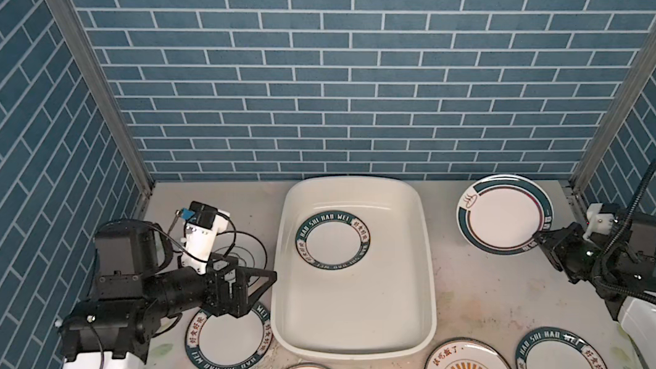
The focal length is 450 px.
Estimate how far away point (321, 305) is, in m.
0.998
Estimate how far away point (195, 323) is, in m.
0.952
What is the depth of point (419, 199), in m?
1.085
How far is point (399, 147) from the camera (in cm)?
119.0
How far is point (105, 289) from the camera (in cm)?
52.2
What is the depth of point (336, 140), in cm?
117.4
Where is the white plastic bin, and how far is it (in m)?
(382, 307), 0.994 m
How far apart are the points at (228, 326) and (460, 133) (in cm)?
72.0
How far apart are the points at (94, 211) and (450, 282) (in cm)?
82.3
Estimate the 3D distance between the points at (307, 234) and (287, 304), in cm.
19.5
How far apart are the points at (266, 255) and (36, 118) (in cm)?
52.0
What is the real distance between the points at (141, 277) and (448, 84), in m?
0.797
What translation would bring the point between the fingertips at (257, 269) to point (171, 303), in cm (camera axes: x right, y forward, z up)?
-8.5, -12.2, -3.2
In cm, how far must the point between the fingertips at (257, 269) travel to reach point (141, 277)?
20.0
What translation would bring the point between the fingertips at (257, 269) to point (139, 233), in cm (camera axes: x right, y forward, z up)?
-10.8, -16.2, 5.8
